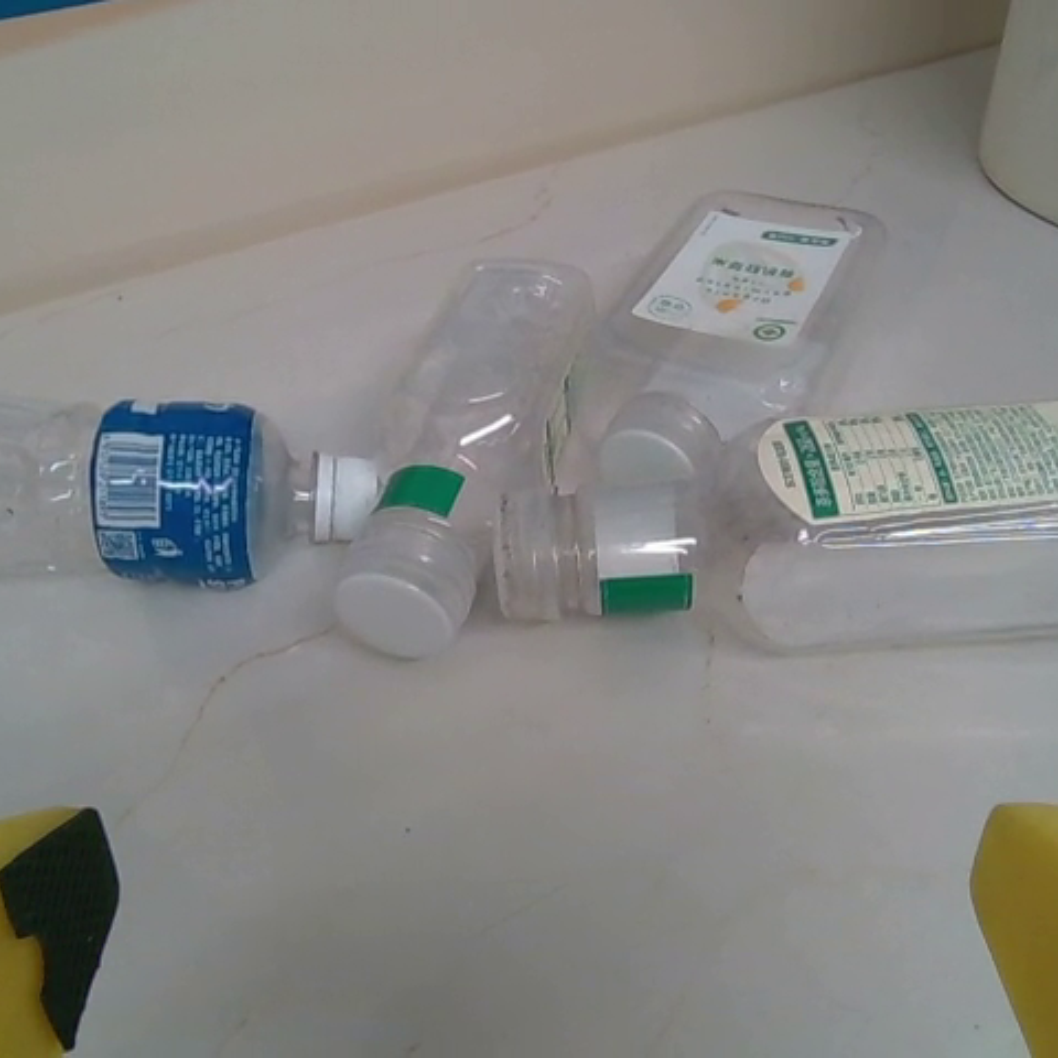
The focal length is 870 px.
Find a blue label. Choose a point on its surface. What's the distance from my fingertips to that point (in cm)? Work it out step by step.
Where the fingertips would meet: at (540, 850), depth ≈ 9.4 cm
Blue label: at (168, 472), depth ≈ 26.4 cm
Ahead = object depth - fingertip depth = 26.4 - 9.4 = 17.0 cm
Right of the fingertips ≈ -11.1 cm
Down from the fingertips ≈ -5.2 cm
Total distance = sqrt(ahead^2 + right^2 + down^2) = sqrt(17.0^2 + (-11.1)^2 + (-5.2)^2) = 21.0 cm
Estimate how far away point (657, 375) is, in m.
0.296
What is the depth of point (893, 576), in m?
0.237
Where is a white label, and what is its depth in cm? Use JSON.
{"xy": [856, 468], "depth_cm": 23.4}
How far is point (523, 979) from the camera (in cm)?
20.7
